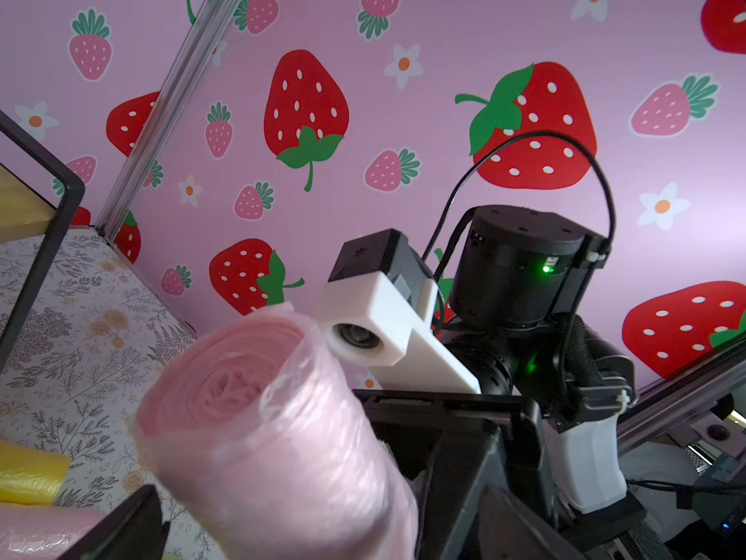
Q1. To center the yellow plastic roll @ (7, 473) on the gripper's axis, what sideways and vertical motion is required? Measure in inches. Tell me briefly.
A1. Move 13.2 inches to the left and 8.4 inches down.

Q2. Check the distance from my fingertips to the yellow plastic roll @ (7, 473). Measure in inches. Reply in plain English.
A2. Distance from the fingertips to the yellow plastic roll @ (7, 473): 17.0 inches.

